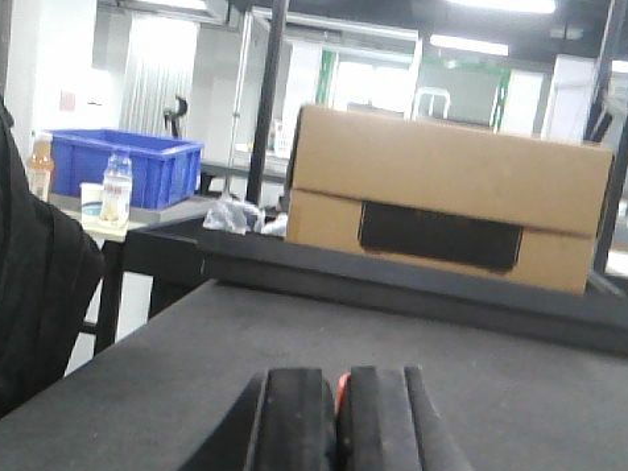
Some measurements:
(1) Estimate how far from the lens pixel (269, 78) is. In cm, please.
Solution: about 188.1 centimetres
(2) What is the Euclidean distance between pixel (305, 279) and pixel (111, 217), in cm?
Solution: about 61.5 centimetres
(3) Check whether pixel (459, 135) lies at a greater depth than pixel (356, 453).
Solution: yes
